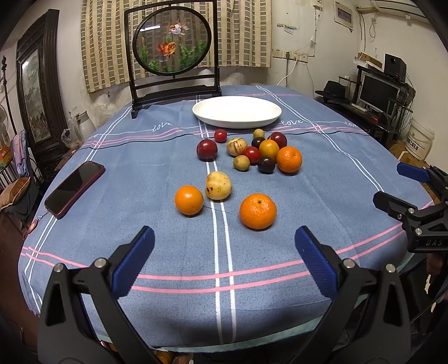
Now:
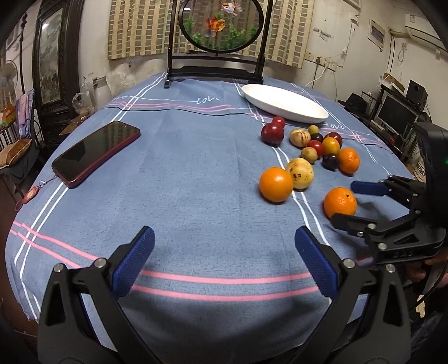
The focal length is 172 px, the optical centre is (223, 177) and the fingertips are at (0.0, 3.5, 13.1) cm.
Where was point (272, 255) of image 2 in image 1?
[171, 259]
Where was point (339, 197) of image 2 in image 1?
[250, 204]
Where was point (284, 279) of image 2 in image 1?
[176, 278]
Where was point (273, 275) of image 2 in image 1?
[167, 275]
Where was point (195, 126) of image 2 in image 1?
[145, 155]
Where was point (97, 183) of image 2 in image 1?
[74, 213]
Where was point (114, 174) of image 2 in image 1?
[85, 206]
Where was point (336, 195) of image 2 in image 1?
[248, 203]
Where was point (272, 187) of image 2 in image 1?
[181, 204]
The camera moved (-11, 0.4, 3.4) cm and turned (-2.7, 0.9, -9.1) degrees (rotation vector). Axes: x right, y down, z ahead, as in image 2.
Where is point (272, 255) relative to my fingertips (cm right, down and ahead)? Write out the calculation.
Match in image 1: (171, 259)
Lens distortion: too large to triangulate
Depth ≈ 13.1 cm
Right of the camera ≈ 4.1 cm
Down from the camera ≈ 6.5 cm
From the fingertips = (right, down, depth) - fingertips = (4.1, 6.5, 13.1) - (0.0, 3.5, 13.1) = (4.1, 3.0, 0.0) cm
Is that point where the fingertips would close? no
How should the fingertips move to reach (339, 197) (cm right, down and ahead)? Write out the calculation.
Match in image 1: (250, 204)
Lens distortion: too large to triangulate
Depth ≈ 16.2 cm
Right of the camera ≈ 13.0 cm
Down from the camera ≈ 2.2 cm
From the fingertips = (right, down, depth) - fingertips = (13.0, 2.2, 16.2) - (0.0, 3.5, 13.1) = (13.0, -1.3, 3.1) cm
Is that point where the fingertips would close? no
